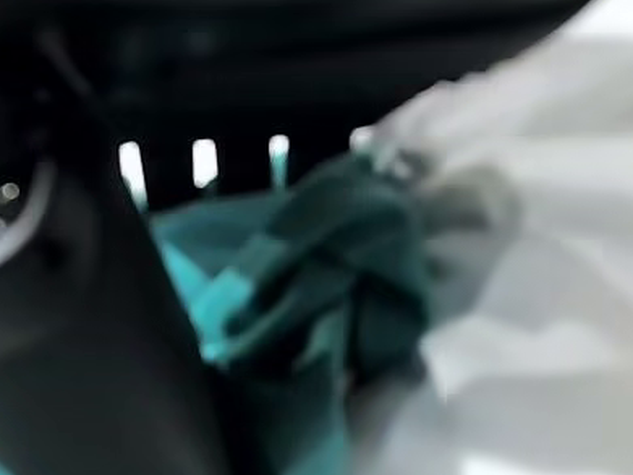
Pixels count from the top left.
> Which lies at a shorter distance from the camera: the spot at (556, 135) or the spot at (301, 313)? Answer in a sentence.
The spot at (301, 313) is nearer the lens.
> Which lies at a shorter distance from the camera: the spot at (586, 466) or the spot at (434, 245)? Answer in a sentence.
The spot at (586, 466) is nearer the lens.
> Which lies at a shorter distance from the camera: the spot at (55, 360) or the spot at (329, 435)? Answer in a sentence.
The spot at (55, 360) is nearer the lens.
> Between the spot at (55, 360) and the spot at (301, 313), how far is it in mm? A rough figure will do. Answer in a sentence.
My estimate is 62 millimeters.
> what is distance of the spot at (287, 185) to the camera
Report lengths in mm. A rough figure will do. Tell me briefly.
Somewhere near 116 millimeters.
